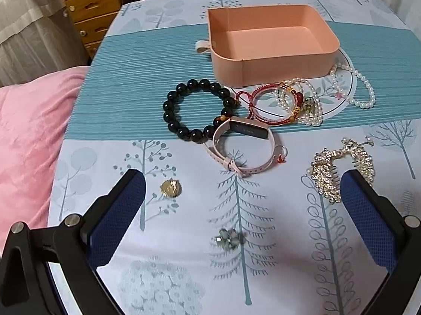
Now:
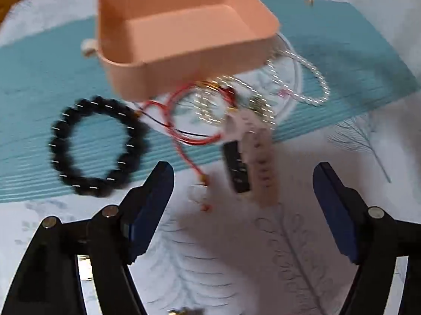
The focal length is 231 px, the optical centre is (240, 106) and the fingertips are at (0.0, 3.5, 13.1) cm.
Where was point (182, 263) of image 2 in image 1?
[241, 195]
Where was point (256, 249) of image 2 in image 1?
[297, 197]
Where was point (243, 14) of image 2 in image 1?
[315, 34]
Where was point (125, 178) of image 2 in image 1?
[217, 134]
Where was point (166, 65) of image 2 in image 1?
[257, 63]
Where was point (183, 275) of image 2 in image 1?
[239, 204]
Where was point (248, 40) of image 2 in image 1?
[317, 54]
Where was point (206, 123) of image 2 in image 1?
[280, 107]
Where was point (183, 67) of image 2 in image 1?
[269, 67]
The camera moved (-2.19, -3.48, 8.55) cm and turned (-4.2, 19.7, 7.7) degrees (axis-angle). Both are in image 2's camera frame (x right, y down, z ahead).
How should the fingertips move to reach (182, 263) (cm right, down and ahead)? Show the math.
Match in image 1: (241, 195)
Lens distortion: too large to triangulate
Depth by eye ≈ 13.6 cm
Right of the camera ≈ -4.3 cm
Down from the camera ≈ 11.5 cm
Offset = (right, down, depth) - fingertips = (-4.3, 11.5, 13.6) - (0.0, 3.5, 13.1) = (-4.3, 8.0, 0.5) cm
If I closed now, would that point be between the fingertips? no
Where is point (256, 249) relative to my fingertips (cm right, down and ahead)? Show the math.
Match in image 1: (297, 197)
Lens distortion: too large to triangulate
Depth by eye ≈ 15.2 cm
Right of the camera ≈ 1.2 cm
Down from the camera ≈ 11.0 cm
Offset = (right, down, depth) - fingertips = (1.2, 11.0, 15.2) - (0.0, 3.5, 13.1) = (1.2, 7.5, 2.1) cm
If I closed now, would that point be between the fingertips? no
